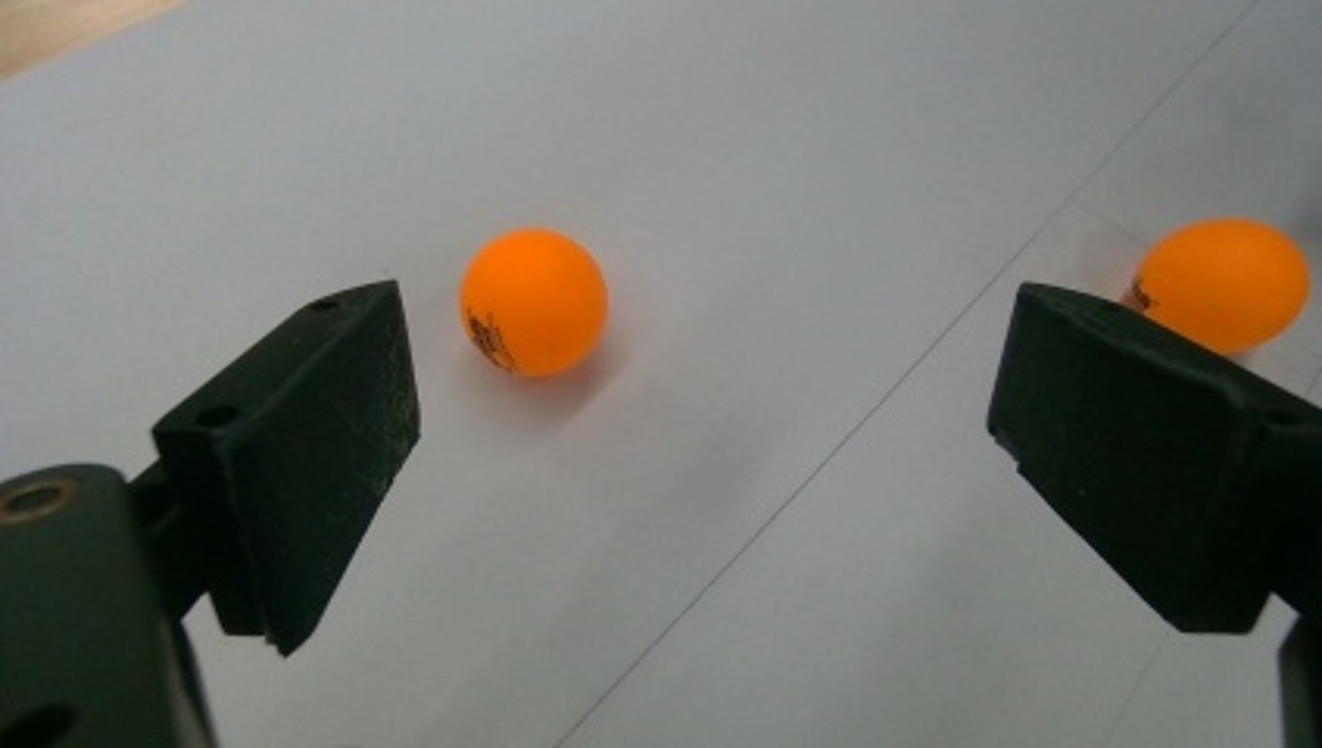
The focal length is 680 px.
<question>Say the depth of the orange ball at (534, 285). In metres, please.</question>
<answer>0.170</answer>
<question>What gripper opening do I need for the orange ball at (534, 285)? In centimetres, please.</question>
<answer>3.8</answer>
